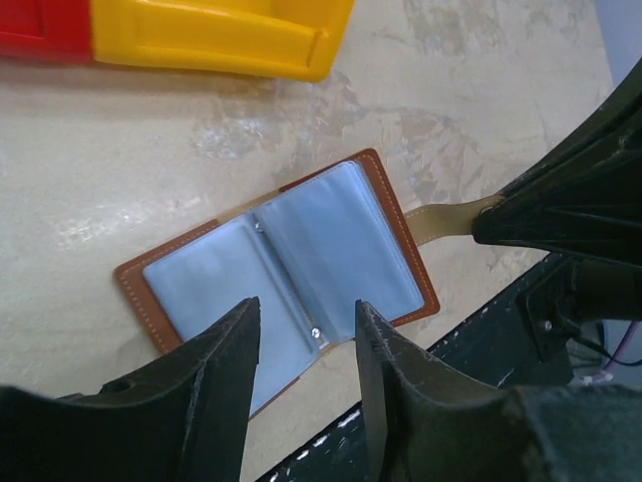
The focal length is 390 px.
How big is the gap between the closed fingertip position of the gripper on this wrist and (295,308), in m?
0.07

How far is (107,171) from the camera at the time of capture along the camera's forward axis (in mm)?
186

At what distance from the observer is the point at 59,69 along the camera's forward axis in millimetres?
178

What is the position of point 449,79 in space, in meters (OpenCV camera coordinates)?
(0.106, -0.142, 0.337)

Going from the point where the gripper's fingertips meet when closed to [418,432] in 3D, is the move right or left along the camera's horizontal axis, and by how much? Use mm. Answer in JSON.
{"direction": "right", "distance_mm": 21}

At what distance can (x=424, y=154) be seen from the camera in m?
0.31

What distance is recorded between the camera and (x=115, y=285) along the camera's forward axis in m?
0.18

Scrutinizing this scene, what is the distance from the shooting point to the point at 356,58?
10.98 inches

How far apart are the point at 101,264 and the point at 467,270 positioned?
268mm

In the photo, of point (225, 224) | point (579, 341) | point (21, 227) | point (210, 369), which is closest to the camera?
point (210, 369)

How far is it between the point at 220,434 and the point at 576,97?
21.55 inches

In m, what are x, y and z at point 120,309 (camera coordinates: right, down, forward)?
(-0.098, 0.031, 0.184)

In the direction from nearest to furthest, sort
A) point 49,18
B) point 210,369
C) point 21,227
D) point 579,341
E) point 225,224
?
point 210,369
point 49,18
point 21,227
point 225,224
point 579,341

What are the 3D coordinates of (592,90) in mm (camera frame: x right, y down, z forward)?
(341, -197, 498)

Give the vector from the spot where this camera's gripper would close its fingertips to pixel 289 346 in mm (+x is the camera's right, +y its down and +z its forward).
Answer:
(-13, 33, 69)

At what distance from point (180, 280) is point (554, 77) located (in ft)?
1.53

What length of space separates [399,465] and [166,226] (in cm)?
16.9

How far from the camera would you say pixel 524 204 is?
17.6 centimetres

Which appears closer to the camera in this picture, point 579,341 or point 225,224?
point 225,224

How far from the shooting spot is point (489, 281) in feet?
1.13

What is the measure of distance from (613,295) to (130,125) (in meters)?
0.41

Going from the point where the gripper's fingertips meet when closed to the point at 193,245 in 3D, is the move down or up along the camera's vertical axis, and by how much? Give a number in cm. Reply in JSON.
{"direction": "up", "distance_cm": 2.4}

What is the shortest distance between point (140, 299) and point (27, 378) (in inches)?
2.08

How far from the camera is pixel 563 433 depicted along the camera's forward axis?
31mm

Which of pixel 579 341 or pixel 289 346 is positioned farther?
pixel 579 341

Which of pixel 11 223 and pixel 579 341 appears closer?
pixel 11 223

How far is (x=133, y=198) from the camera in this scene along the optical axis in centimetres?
19.1
